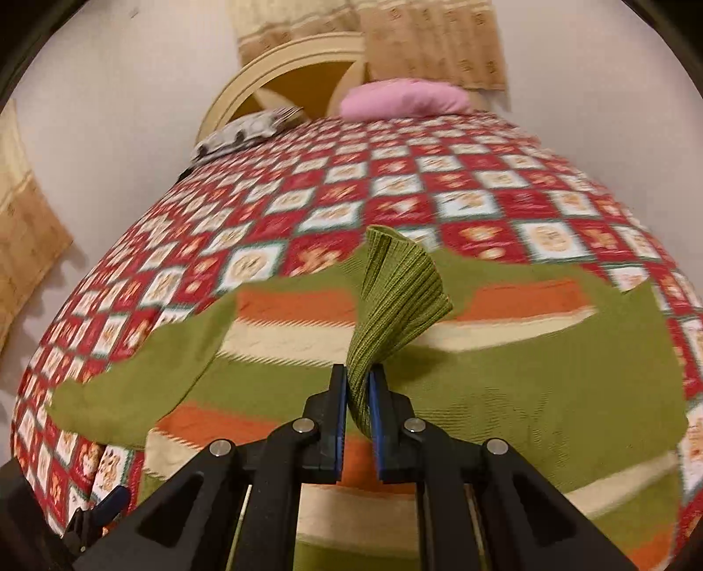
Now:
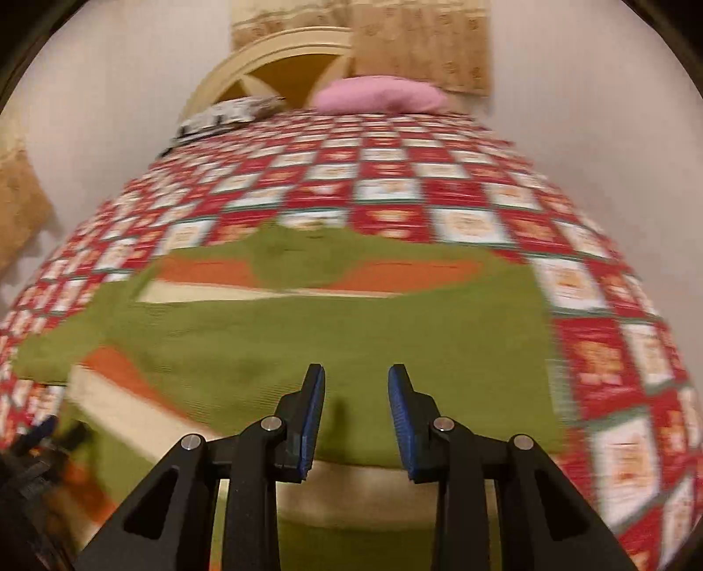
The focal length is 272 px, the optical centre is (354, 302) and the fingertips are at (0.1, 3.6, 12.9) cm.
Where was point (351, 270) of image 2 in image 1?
[470, 298]
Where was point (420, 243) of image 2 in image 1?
[521, 264]
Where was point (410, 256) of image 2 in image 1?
[520, 279]
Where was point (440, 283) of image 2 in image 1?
[553, 305]
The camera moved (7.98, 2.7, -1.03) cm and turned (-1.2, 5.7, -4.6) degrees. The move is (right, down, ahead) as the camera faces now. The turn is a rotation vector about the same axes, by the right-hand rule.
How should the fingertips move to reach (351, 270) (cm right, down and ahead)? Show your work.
Same point in image 1: (470, 298)
Lens distortion: too large to triangulate
Depth ≈ 23.0 cm
Right of the camera = (x - centre x) × depth / focal length = (351 - 354) × 23.0 / 272 = -0.3 cm
Down from the camera = (y - centre y) × depth / focal length = (270 - 302) × 23.0 / 272 = -2.7 cm
From the fingertips = (right, down, depth) - fingertips = (-0.3, -2.7, 23.0) - (0.1, 3.6, 12.9) = (-0.4, -6.3, 10.1) cm
Between the fingers? no
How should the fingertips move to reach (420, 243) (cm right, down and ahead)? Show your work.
Same point in image 1: (521, 264)
Lens distortion: too large to triangulate
Depth ≈ 25.2 cm
Right of the camera ≈ 6.4 cm
Down from the camera ≈ -5.7 cm
From the fingertips = (right, down, depth) - fingertips = (6.4, -5.7, 25.2) - (0.1, 3.6, 12.9) = (6.3, -9.3, 12.3) cm
Between the fingers? no
